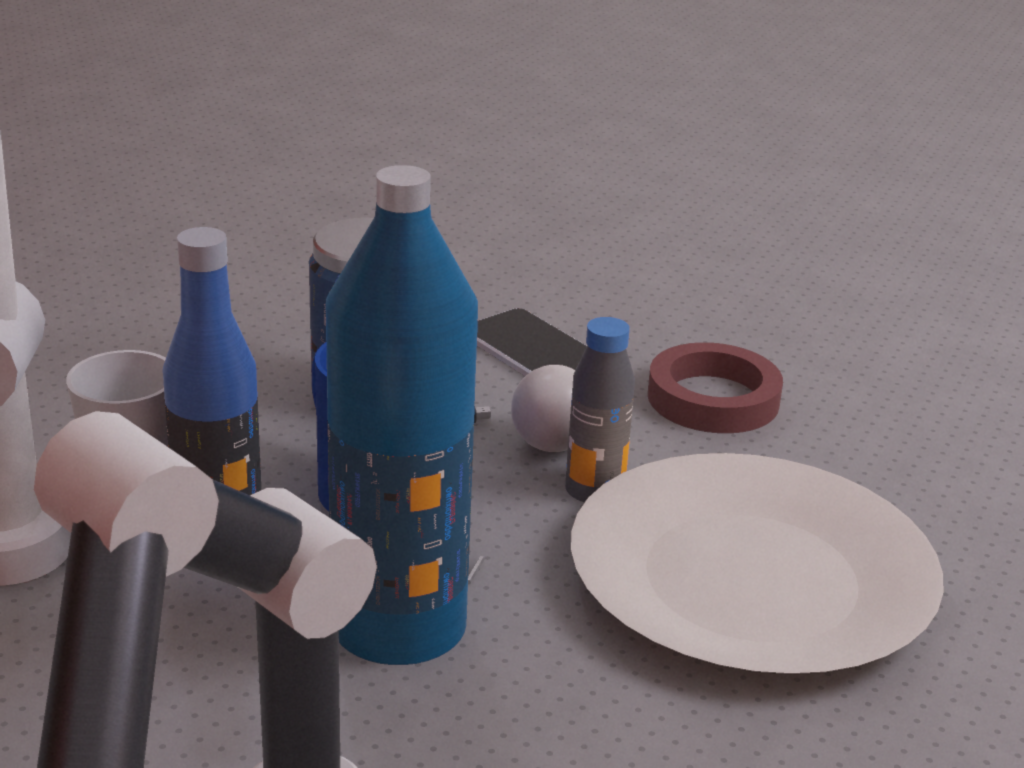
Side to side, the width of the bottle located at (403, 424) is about 0.08 m.
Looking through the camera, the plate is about 1.08 m away.
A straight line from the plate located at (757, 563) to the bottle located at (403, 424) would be 0.32 m long.
